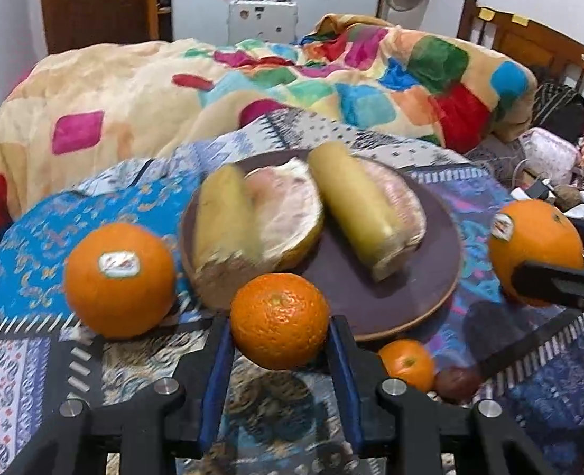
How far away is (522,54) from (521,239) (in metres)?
1.50

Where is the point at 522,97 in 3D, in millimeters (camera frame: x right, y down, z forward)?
(508, -309, 531)

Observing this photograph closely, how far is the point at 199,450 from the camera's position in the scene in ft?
0.21

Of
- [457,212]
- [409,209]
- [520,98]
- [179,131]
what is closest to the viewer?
[409,209]

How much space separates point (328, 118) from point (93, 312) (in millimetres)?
422

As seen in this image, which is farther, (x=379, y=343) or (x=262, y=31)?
(x=262, y=31)

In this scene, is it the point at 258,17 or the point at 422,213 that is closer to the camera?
the point at 422,213

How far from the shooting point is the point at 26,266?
192 mm

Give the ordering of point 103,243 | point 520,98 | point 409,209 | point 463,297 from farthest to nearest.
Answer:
point 520,98 > point 409,209 > point 463,297 > point 103,243

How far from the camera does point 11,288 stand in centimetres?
17.4

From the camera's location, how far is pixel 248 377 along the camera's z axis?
15.3 centimetres

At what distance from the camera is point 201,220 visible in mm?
177

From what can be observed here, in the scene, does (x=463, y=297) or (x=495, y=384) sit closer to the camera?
(x=495, y=384)

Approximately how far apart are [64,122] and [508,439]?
23.62 inches

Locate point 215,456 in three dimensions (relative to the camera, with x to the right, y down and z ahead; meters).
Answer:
(-0.034, 0.100, 0.121)

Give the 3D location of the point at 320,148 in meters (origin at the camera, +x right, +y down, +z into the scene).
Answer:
(0.021, -0.065, 0.234)

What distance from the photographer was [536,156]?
0.74 meters

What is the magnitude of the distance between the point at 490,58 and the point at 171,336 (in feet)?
2.50

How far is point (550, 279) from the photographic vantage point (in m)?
0.11

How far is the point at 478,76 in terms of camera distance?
1.770 ft

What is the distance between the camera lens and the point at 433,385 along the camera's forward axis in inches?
5.81

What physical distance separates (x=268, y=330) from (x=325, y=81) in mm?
580

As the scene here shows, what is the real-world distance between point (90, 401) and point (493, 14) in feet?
5.96
